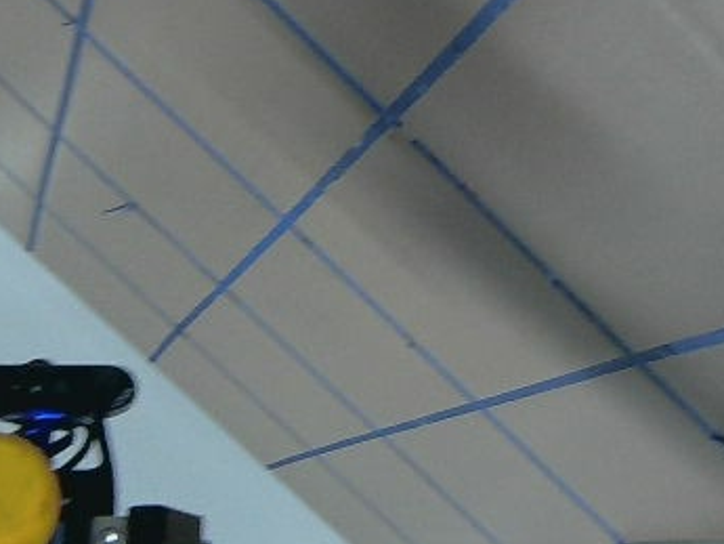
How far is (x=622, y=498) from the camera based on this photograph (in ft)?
2.754

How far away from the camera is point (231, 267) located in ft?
3.366

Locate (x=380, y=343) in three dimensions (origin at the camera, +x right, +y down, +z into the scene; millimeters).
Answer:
(18, 67, 925)

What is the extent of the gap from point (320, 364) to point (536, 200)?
0.496m

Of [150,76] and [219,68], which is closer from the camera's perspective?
[219,68]

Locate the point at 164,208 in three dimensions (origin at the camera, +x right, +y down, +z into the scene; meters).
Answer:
(-0.204, -0.066, 1.030)

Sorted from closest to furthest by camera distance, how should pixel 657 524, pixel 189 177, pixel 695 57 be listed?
pixel 695 57, pixel 657 524, pixel 189 177

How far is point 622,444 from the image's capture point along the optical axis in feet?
2.535

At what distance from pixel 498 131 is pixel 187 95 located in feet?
1.070

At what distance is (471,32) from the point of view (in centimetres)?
54.3

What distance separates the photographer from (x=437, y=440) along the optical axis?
39.55 inches

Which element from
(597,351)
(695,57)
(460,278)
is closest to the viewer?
(695,57)

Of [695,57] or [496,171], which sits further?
[496,171]

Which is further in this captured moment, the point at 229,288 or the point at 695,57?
the point at 229,288

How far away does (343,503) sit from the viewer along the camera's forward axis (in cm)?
138.2

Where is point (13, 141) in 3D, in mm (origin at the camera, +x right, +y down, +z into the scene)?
(-409, -154, 1175)

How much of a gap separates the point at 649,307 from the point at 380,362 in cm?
37.9

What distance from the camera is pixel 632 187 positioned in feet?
1.806

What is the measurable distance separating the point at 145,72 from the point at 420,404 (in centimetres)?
40.5

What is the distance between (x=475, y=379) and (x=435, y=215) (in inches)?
8.20

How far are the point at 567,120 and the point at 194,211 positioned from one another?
1.721ft

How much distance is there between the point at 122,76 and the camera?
867 mm

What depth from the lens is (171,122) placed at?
34.30 inches
